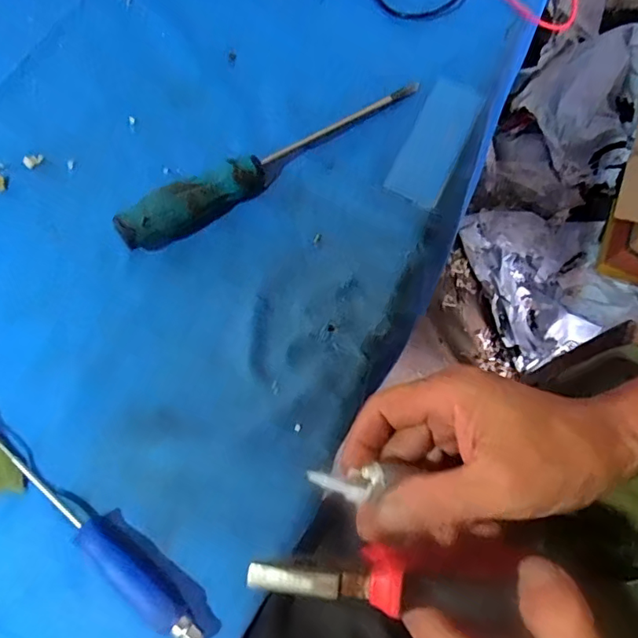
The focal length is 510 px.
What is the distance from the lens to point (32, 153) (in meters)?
0.384

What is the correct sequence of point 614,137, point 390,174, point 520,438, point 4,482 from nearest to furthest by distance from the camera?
point 520,438 → point 4,482 → point 390,174 → point 614,137

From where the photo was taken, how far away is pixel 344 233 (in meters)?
0.360

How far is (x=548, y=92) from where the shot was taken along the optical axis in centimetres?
93.0

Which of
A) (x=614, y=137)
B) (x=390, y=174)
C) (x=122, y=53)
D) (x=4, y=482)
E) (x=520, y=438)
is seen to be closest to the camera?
(x=520, y=438)

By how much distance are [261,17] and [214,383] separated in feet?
1.006

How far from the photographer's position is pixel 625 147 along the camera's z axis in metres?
0.975

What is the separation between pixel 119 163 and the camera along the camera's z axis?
38.2 cm

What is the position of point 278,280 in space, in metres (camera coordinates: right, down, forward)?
(-0.028, -0.027, 0.351)

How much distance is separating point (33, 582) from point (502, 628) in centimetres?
26.0

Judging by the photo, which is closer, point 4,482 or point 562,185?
point 4,482

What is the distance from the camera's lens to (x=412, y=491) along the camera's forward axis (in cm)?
24.8

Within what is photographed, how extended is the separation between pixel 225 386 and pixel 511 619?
200 mm

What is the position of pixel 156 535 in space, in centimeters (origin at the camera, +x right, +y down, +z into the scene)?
(-9.6, 12.9, 30.3)

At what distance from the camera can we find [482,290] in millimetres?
1016

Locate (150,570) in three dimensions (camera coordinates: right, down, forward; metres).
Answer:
(-0.097, 0.145, 0.293)

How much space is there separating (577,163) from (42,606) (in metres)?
1.073

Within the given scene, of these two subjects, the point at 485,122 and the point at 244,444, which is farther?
the point at 485,122

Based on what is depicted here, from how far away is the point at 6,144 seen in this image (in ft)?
1.276

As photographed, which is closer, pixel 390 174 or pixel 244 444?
pixel 244 444

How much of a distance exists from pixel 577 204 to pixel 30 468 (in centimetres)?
102.6

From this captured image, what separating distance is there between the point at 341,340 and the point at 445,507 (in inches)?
5.09

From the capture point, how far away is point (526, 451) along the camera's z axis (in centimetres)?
23.7
